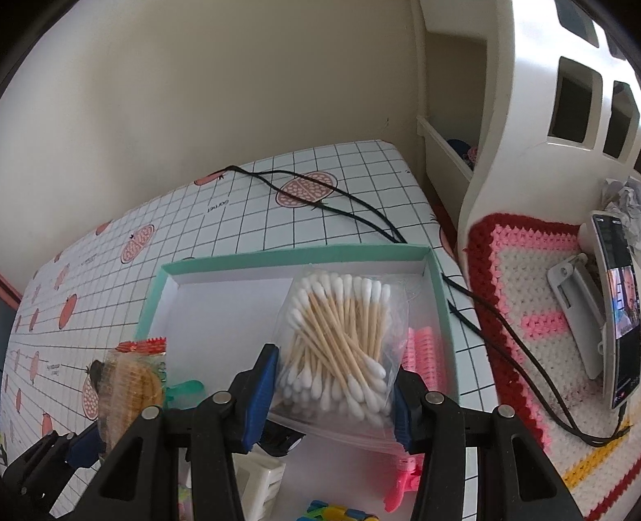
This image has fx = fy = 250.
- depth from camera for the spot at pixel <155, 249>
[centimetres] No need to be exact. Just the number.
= 27
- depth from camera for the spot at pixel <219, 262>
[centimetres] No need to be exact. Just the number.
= 19
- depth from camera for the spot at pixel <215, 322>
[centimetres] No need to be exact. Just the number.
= 19
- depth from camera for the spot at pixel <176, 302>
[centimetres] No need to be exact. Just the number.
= 21
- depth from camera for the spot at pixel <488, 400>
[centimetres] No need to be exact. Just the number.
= 11
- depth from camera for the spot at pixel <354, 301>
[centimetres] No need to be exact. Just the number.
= 11
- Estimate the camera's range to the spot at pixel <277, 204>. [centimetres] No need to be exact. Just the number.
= 27
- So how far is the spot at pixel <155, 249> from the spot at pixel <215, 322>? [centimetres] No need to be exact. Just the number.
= 17
